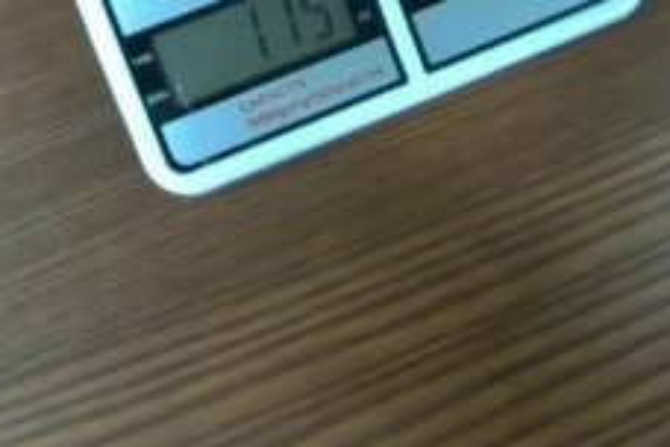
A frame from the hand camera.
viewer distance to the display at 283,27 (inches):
10
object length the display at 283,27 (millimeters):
51
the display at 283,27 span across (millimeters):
20
